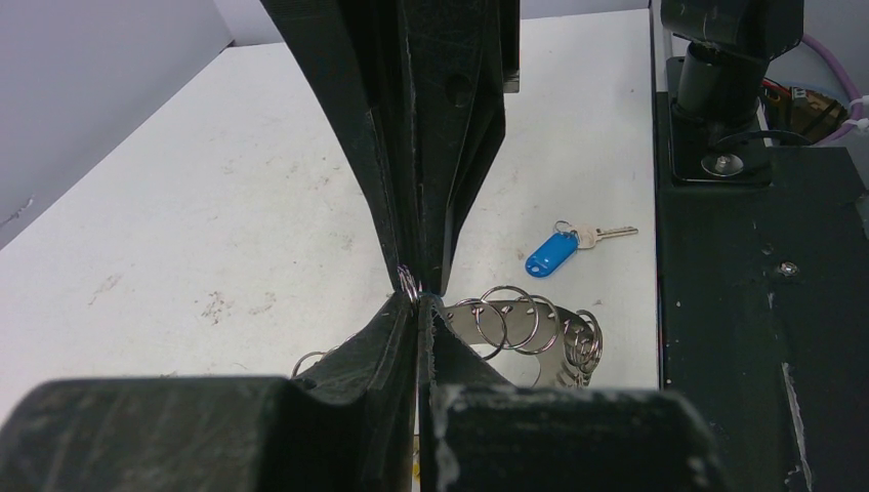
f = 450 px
How far apart sideways are the gripper tips and the silver key blade, and in what direction? [cm] Reply in plain English.
=> In the left-right direction, the silver key blade is displaced from the claw by 14.5 cm to the right.
Is the blue tag left or right of the robot hand? Reply in plain English.
=> Relative to the gripper, the blue tag is on the right.
tcp to the blue tag along the approach axis, how far
[cm] Reply in plain English.
=> Only counting the approach direction, the blue tag is forward of the fingertip plane by 14.0 cm.
